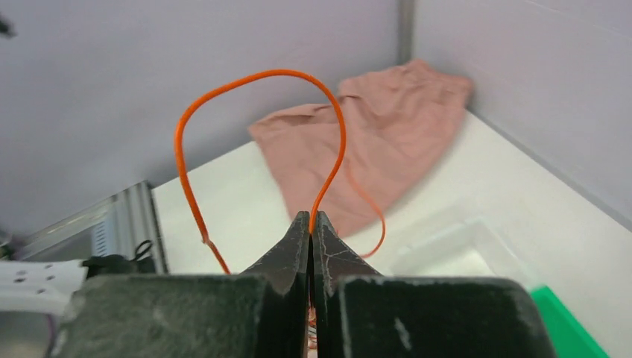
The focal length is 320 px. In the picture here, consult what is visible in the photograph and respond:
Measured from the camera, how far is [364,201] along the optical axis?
0.592 m

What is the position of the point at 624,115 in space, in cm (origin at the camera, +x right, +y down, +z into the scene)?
(44.5, -9.2, 45.8)

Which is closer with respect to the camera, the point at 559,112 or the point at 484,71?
the point at 559,112

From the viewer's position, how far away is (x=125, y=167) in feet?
2.348

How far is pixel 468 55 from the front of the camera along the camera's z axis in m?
0.670

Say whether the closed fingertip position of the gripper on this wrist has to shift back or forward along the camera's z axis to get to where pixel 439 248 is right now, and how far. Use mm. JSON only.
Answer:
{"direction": "forward", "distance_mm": 348}

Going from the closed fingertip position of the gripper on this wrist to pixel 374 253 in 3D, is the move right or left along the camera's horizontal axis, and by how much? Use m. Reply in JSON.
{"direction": "right", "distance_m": 0.104}

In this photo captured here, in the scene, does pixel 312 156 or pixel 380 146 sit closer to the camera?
pixel 380 146

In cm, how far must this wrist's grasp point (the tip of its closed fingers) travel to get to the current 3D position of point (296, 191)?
48.3

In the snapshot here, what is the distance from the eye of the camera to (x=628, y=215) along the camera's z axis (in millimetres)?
511

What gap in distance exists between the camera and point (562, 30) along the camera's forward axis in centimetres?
48.1

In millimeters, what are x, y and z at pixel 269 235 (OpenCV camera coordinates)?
(-85, 105, 612)

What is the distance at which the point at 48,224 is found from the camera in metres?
0.723

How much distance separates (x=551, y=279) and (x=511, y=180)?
18.3 cm

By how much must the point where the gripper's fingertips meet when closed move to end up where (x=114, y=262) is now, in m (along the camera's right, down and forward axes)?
(-0.293, 0.104, 0.321)

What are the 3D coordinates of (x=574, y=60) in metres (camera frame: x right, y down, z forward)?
(0.394, -0.181, 0.484)

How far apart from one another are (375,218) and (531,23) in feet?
1.335

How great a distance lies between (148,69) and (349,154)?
0.416 m

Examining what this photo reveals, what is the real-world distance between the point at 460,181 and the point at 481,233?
0.470 feet

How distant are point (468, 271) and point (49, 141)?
2.576 ft

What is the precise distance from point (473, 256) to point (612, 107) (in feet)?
0.971

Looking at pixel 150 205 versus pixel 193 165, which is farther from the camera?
pixel 193 165

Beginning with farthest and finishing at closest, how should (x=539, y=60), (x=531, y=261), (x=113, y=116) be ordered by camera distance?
(x=113, y=116), (x=539, y=60), (x=531, y=261)

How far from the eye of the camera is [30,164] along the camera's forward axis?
0.620m

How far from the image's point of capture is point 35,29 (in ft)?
1.618

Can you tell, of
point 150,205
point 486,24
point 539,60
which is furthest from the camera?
point 150,205

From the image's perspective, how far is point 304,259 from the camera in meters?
0.092
